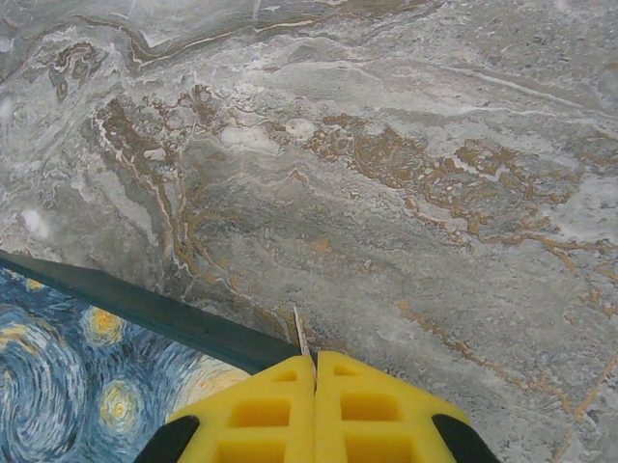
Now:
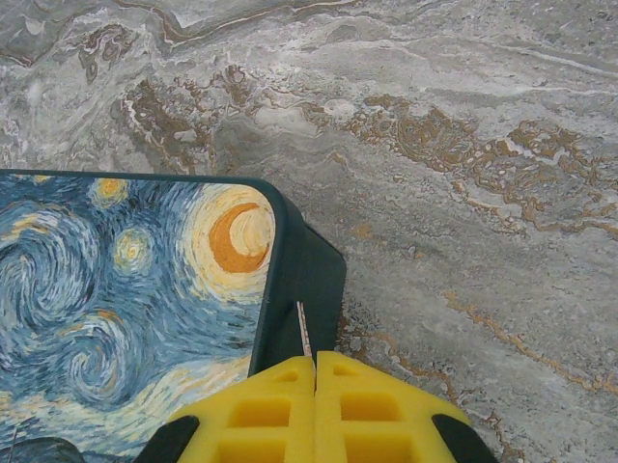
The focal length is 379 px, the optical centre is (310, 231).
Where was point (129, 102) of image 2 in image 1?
[100, 121]
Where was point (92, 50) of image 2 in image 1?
[62, 68]
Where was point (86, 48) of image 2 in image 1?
[56, 66]
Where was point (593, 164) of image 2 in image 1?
[530, 180]
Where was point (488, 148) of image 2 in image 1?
[436, 165]
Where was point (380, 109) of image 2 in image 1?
[338, 128]
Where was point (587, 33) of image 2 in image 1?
[524, 56]
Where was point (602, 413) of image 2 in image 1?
[536, 411]
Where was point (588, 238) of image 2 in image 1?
[525, 250]
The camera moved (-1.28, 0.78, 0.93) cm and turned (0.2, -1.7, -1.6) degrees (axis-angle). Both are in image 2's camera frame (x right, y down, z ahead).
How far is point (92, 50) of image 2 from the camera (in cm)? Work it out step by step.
In image 1: (62, 68)
Lens distortion: small
Without the rotation = (62, 68) rotated by (-0.2, 1.7, 1.6) degrees = (83, 66)
Disparity in y = 66 − 50 = 16 px
Pixels from centre = 66 − 231 = -165 px
Depth = (focal length × move down − pixels from centre × move ahead) / disparity = (379 × 0.78 − (-165) × 0.93) / 16 = (295.62 − (-153.45)) / 16 = 449.07 / 16 = 28.1 cm
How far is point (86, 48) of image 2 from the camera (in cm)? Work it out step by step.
In image 1: (56, 66)
Lens distortion: small
Without the rotation = (56, 66) rotated by (-0.2, 1.7, 1.6) degrees = (77, 64)
Disparity in y = 64 − 48 = 16 px
Pixels from centre = 64 − 231 = -167 px
Depth = (focal length × move down − pixels from centre × move ahead) / disparity = (379 × 0.78 − (-167) × 0.93) / 16 = (295.62 − (-155.31)) / 16 = 450.93 / 16 = 28.2 cm
